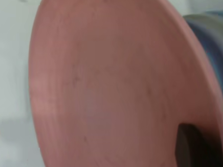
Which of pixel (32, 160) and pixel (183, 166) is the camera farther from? When pixel (32, 160) and pixel (183, 166) are compared by camera distance, the farther is pixel (32, 160).
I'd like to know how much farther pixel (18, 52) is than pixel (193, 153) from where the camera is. The offset in depth of pixel (18, 52) relative to pixel (193, 153) is 23.6 cm.
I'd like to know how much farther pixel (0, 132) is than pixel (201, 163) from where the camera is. Taking pixel (201, 163) as the reference, pixel (0, 132) is farther away by 22.0 cm.
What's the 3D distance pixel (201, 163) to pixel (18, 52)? The segment joining pixel (201, 163) and pixel (18, 52) has a length of 30.6 cm.
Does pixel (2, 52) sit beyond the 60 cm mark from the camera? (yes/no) No
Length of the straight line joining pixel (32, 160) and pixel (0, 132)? Taking depth into account, pixel (32, 160) and pixel (0, 132) are 5.9 cm apart.
